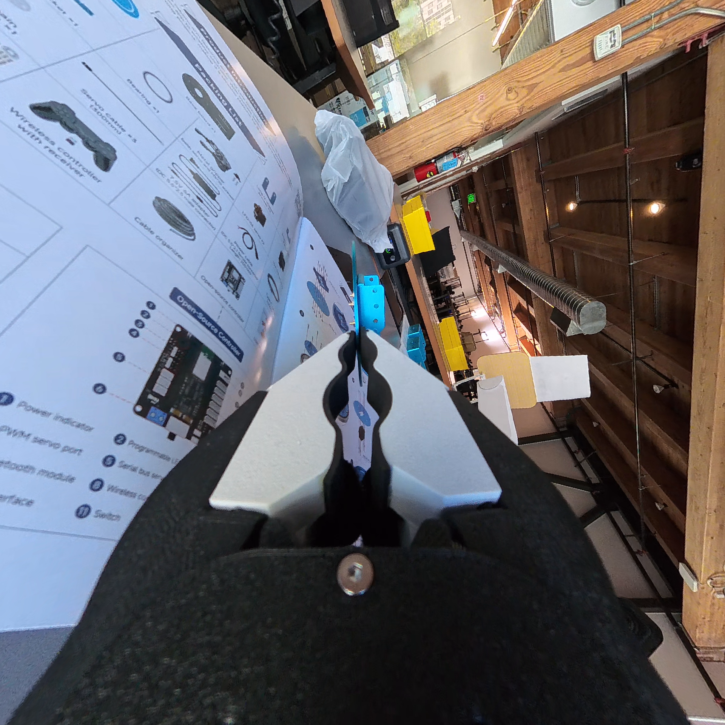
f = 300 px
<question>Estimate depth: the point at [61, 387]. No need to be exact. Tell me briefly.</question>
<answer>7cm.</answer>
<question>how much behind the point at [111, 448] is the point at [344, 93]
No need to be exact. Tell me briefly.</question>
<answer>Around 328cm deeper.</answer>
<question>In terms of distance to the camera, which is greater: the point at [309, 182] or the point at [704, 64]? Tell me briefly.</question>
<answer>It's the point at [704, 64].</answer>
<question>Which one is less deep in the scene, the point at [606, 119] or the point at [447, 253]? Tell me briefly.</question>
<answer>Pretty sure it's the point at [447, 253].</answer>
